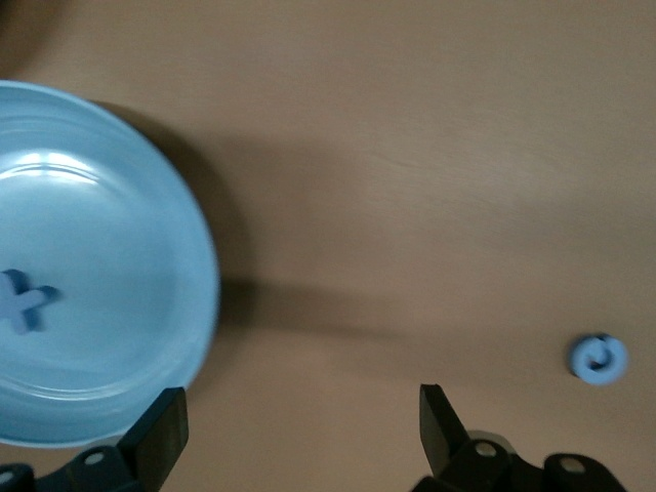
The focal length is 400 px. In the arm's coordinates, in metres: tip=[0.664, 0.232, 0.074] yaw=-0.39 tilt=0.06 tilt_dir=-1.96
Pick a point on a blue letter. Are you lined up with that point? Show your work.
Blue letter: pixel (599, 360)
Where the gripper would land: (310, 323)
Offset right in the picture ≈ 0.179 m
Offset up in the picture ≈ -0.026 m
Picture right, in the arm's axes = (cos(yaw), sin(yaw)) = (cos(-0.39), sin(-0.39)) = (0.925, -0.380)
Picture up, in the arm's axes = (-sin(yaw), cos(yaw)) = (0.380, 0.925)
Move = offset right × picture right + offset up × picture up = 0.179 × (0.925, -0.380) + (-0.026) × (0.380, 0.925) = (0.156, -0.092) m
New position = tip + move = (0.664, 0.232) + (0.156, -0.092) = (0.820, 0.140) m
Distance to move = √(0.156² + (-0.092)²) = 0.181 m
Lined up (within 0.02 m)? 0.181 ≥ 0.02, so no
